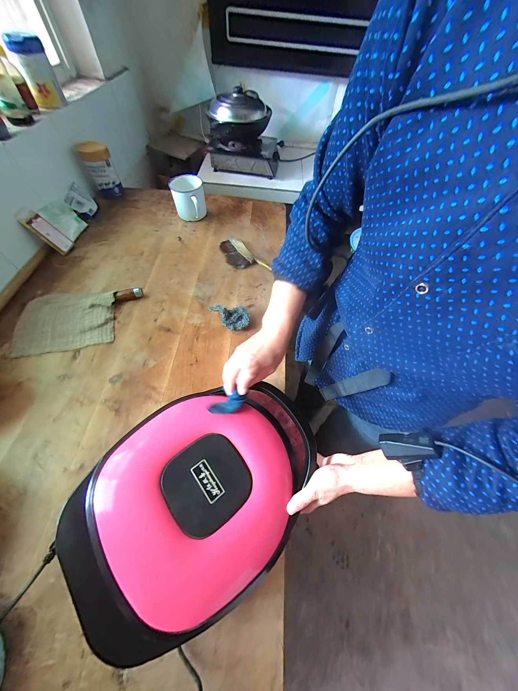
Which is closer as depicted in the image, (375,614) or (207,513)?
(207,513)

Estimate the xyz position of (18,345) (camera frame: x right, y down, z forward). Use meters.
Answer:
(-0.652, 0.001, 0.625)

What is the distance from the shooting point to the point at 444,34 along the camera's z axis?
158 millimetres

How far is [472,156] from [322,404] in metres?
1.001

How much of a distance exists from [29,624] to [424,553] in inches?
57.17

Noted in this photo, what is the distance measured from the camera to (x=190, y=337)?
2.265 ft

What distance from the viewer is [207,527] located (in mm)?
367

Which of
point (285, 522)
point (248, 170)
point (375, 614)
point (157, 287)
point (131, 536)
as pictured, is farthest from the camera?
point (248, 170)

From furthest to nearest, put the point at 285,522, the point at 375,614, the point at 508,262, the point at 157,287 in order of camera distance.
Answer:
the point at 375,614, the point at 157,287, the point at 285,522, the point at 508,262

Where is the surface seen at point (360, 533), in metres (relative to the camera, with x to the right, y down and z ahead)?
(0.468, 0.869, 1.067)

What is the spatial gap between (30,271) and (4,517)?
2.335ft

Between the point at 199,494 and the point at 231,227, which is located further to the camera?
the point at 231,227

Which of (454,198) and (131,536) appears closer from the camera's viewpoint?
(454,198)

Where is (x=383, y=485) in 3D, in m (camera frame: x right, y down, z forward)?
(0.194, 0.217, 0.358)

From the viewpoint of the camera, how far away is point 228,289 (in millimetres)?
805

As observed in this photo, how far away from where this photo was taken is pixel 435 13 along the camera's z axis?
16.4cm

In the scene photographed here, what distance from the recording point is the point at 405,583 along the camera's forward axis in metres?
1.008

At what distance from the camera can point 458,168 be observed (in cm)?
17.6

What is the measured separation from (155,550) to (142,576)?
2.9 centimetres

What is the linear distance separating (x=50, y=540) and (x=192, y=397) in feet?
1.176

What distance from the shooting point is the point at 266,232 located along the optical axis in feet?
3.276

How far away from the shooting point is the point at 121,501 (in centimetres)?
36.3

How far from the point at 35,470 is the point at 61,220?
88.9 centimetres
